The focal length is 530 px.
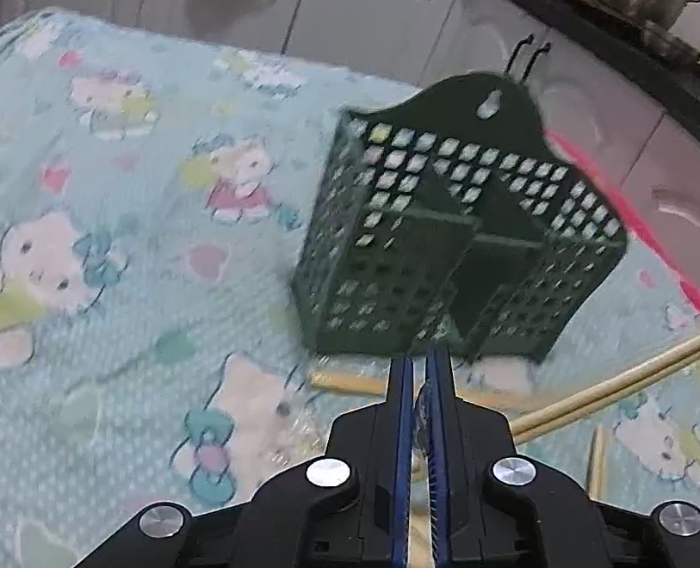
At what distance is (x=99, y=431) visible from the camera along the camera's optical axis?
222mm

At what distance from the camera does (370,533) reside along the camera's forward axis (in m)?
0.073

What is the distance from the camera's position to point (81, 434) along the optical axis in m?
0.218

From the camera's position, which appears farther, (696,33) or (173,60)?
(696,33)

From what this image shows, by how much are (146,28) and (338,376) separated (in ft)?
4.115

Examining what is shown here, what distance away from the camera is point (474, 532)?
0.071 m

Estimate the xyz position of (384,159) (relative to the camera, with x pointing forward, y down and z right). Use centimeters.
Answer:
(30.0, -7.2, 1.9)

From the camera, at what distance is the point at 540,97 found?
974 millimetres

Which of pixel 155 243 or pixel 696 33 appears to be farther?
pixel 696 33

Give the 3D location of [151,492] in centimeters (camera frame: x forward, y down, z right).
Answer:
(21.1, 9.2, -8.9)

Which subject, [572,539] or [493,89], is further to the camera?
[493,89]

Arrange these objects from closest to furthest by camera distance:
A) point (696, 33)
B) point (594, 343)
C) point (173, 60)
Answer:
1. point (594, 343)
2. point (173, 60)
3. point (696, 33)

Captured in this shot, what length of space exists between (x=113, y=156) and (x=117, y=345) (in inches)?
7.22

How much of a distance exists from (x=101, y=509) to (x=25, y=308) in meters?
0.122

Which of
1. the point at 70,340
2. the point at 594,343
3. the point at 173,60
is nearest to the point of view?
the point at 70,340

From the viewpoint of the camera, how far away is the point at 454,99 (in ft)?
0.928

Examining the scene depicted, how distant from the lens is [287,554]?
65 mm

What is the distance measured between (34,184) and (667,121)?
80.5 cm

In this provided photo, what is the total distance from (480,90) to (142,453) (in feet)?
0.857

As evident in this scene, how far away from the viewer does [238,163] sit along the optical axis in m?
0.420

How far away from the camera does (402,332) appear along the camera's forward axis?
0.305 m

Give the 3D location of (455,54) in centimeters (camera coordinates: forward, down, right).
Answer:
(129.6, -60.8, 27.0)

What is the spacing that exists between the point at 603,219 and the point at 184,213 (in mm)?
279
